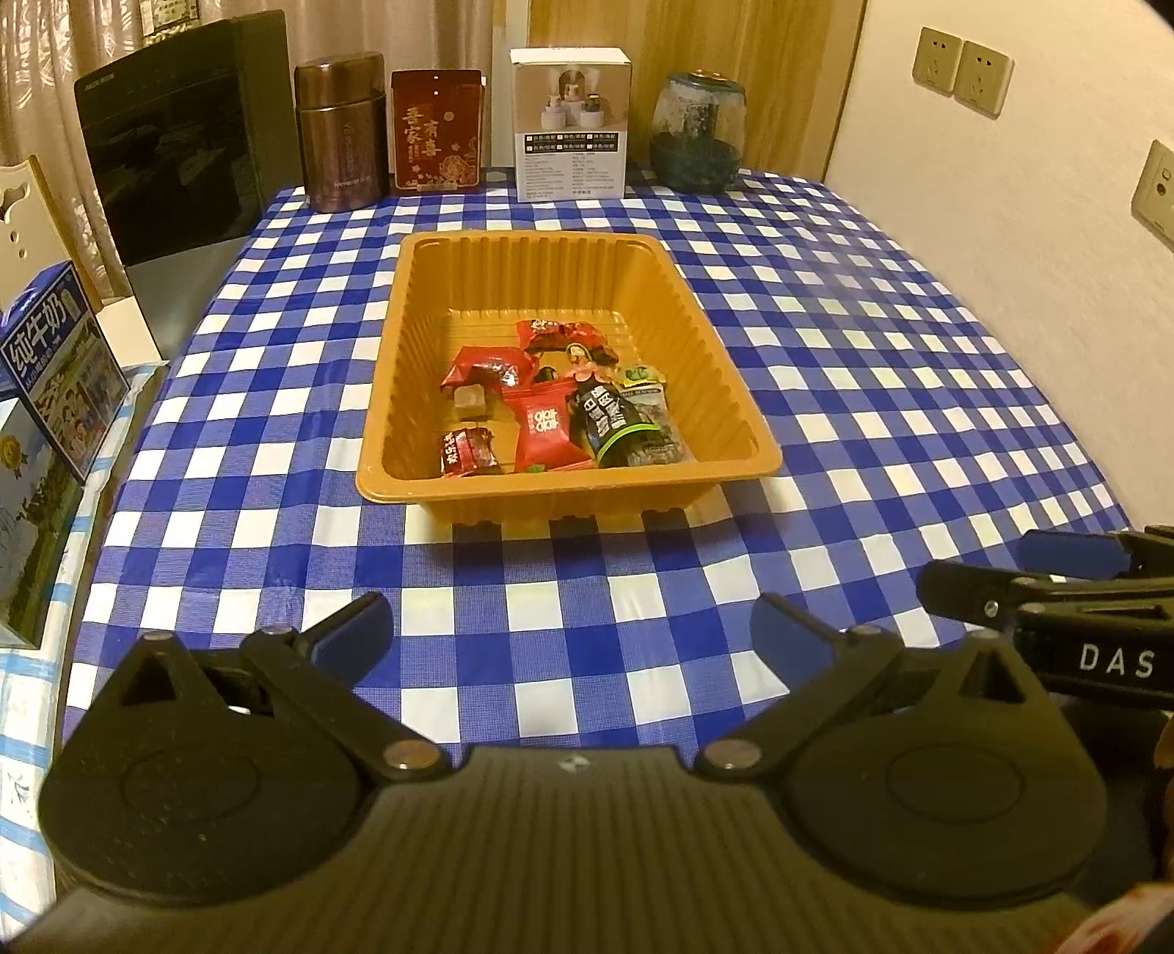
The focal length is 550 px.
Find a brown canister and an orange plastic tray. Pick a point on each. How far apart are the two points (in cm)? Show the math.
Brown canister: pixel (340, 94), depth ≈ 48.4 cm
Orange plastic tray: pixel (462, 289), depth ≈ 43.9 cm
Difference in the image plane ≈ 33.1 cm
Depth difference = 48.4 − 43.9 = 4.5 cm
Straight-line distance = √(difference in the image plane² + depth difference²) = √(33.1² + 4.5²) = 33.4 cm
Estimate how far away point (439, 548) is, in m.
0.30
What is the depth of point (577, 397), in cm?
34.9
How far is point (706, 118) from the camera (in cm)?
57.7
